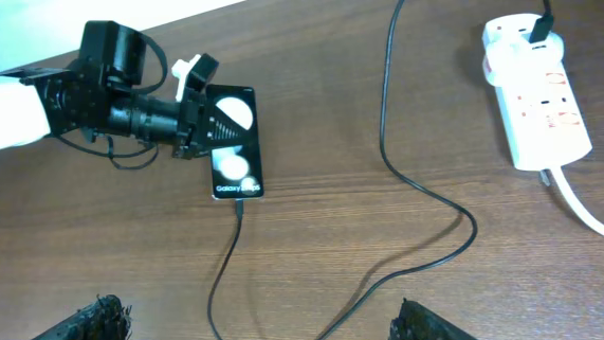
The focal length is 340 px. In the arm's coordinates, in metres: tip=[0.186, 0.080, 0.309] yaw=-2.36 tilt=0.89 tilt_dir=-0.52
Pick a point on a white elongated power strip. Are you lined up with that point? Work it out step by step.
White elongated power strip: at (546, 131)
Where the gripper would land, going straight down: (355, 335)
Gap right in the image ≈ 0.227 m
Gap up in the image ≈ 0.205 m
Image right, in the arm's axes = (cos(yaw), sin(yaw)) = (cos(-2.36), sin(-2.36)) = (-0.710, -0.704)
Image up, in the arm's axes = (-sin(yaw), cos(yaw)) = (0.704, -0.710)
Move = gap right * image right + gap up * image up = 0.227 * (-0.710, -0.704) + 0.205 * (0.704, -0.710) = (-0.017, -0.305) m
New position = tip + move = (0.186, 0.080) + (-0.017, -0.305) = (0.169, -0.225) m
Distance to move = sqrt((-0.017)^2 + (-0.305)^2) = 0.305 m
Lined up (within 0.02 m)? 0.305 >= 0.02, so no
